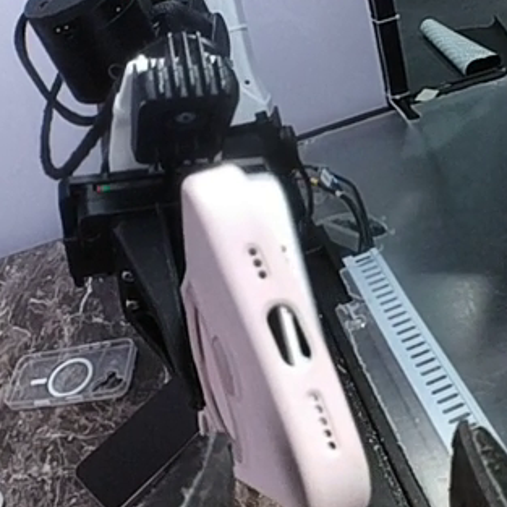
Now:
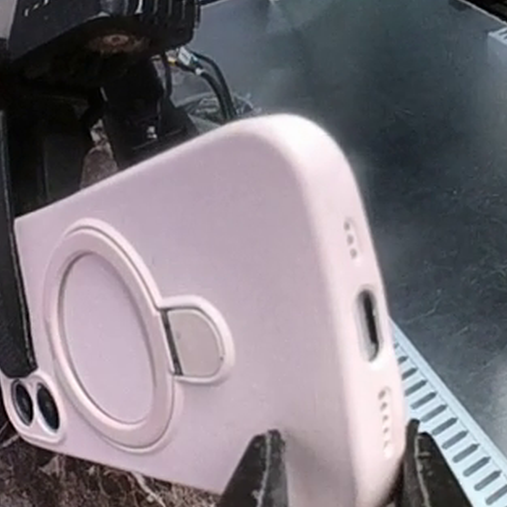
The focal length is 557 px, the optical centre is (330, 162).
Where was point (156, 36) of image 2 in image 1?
moved
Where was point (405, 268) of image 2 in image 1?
out of view
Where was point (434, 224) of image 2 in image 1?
out of view
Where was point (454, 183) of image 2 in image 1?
out of view
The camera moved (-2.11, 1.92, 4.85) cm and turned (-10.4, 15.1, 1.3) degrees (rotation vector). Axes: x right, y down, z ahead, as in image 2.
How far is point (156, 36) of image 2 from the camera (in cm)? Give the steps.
In image 1: it moved, so can't triangulate
Depth by eye ≈ 13.8 cm
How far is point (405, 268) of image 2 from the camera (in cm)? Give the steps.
In image 1: out of view, so can't triangulate
Depth by eye ≈ 40.3 cm
